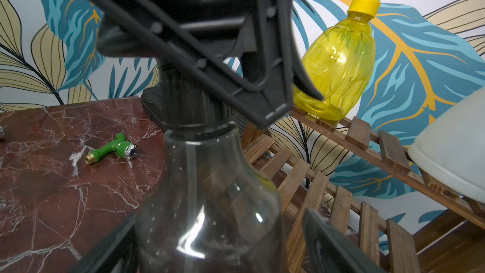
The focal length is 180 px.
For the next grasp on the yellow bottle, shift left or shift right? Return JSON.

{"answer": "right"}

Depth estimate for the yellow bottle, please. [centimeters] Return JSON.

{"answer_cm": 22.0}

